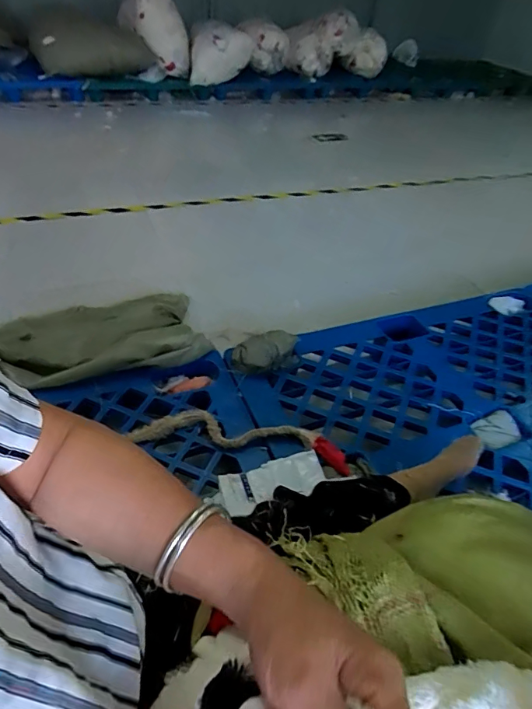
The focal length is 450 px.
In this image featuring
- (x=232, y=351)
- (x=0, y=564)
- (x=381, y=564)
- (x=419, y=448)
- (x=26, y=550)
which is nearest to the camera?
(x=0, y=564)

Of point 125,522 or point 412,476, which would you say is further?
point 412,476

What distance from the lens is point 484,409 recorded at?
1.256 meters

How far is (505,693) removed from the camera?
35.1 centimetres

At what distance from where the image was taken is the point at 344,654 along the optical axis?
226mm

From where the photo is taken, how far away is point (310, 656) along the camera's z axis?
0.223m

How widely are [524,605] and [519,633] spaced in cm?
2.6

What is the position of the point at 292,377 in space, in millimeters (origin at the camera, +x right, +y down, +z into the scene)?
(74, 63, 1237)

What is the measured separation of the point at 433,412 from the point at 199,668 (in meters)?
0.948

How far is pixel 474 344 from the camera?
1.420m

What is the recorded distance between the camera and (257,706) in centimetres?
23.4

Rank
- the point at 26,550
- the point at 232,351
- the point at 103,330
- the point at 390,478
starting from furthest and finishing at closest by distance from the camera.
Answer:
the point at 103,330
the point at 232,351
the point at 390,478
the point at 26,550

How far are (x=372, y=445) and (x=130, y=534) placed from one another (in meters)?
0.905

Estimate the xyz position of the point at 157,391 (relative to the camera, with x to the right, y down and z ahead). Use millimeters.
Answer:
(-288, 98, 1190)

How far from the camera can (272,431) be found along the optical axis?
1065 mm

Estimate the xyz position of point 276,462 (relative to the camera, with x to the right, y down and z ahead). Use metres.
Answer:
(0.024, 0.245, 1.016)

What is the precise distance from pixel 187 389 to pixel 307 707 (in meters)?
1.029

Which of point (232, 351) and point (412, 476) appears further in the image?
point (232, 351)

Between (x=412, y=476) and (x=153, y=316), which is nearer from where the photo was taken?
(x=412, y=476)

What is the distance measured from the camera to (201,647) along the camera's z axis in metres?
0.437

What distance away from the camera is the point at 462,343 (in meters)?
1.416

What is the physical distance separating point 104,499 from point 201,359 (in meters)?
0.953

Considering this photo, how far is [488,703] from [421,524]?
0.173 metres
